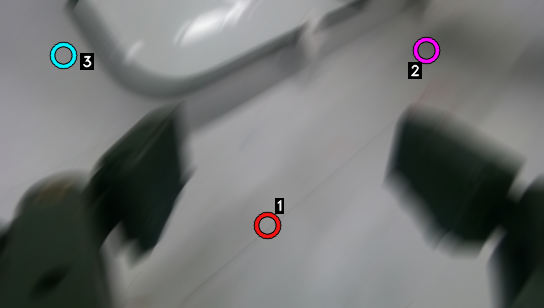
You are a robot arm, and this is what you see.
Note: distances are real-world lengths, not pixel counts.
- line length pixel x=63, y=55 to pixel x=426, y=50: 28.5 centimeters.
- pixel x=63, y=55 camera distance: 18.6 centimeters.
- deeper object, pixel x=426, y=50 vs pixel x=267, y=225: Pixel x=426, y=50.
